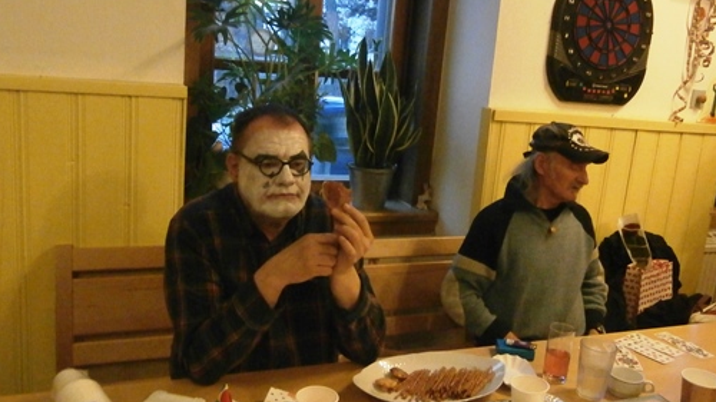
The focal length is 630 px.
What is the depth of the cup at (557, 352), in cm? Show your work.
Edge pixels: (563, 323), (552, 383)
Physical span ≈ 13.4 cm
Span in the image = √((563 − 552)² + (383 − 323)²) = 61 px
Depth = focal length × physical span / span in the image = 630 × 13.4 / 61 = 138.4 cm
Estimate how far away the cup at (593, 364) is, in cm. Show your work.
Edge pixels: (601, 336), (594, 401)
Physical span ≈ 14.0 cm
Span in the image = √((601 − 594)² + (401 − 336)²) = 65 px
Depth = focal length × physical span / span in the image = 630 × 14.0 / 65 = 135.7 cm
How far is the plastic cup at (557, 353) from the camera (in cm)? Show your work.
Edge pixels: (563, 322), (552, 382)
Physical span ≈ 13.4 cm
Span in the image = √((563 − 552)² + (382 − 322)²) = 61 px
Depth = focal length × physical span / span in the image = 630 × 13.4 / 61 = 138.4 cm
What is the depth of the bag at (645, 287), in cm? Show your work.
Edge pixels: (631, 263), (631, 323)
Physical span ≈ 20.3 cm
Span in the image = 323 − 263 = 60 px
Depth = focal length × physical span / span in the image = 630 × 20.3 / 60 = 213.2 cm
